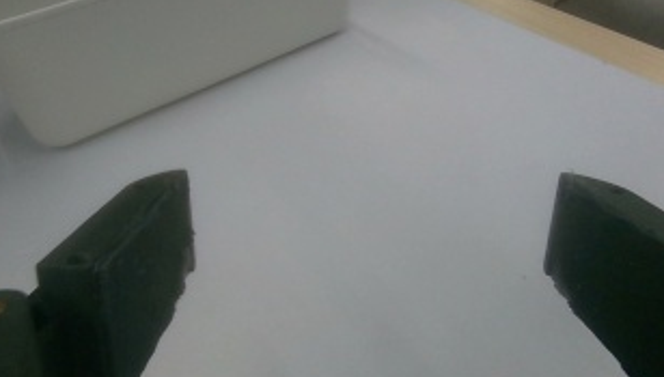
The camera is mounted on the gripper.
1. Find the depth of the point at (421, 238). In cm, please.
The camera is 25.9 centimeters from the point at (421, 238).
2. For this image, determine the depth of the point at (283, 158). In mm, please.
It's 303 millimeters away.
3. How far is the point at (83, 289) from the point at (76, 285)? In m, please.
approx 0.001 meters
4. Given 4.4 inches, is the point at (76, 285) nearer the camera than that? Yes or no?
yes
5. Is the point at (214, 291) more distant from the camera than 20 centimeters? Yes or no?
yes
